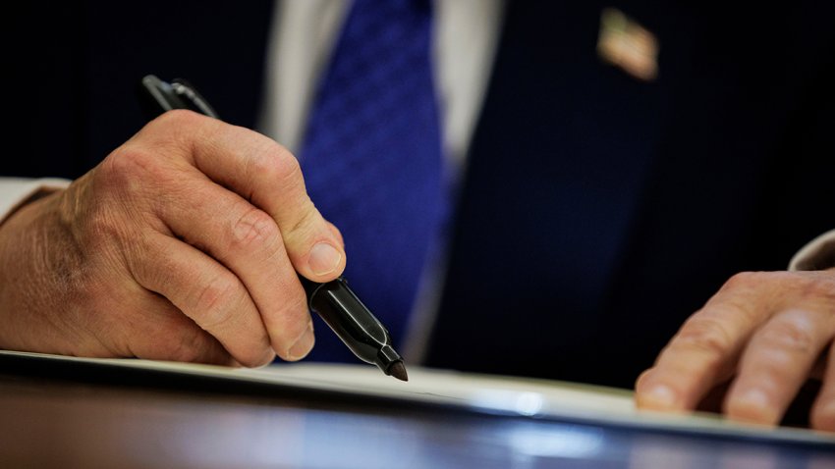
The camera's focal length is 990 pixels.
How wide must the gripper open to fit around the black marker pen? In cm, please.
Maybe 1.3 centimetres.
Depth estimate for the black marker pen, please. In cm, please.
It's roughly 32.1 centimetres from the lens.
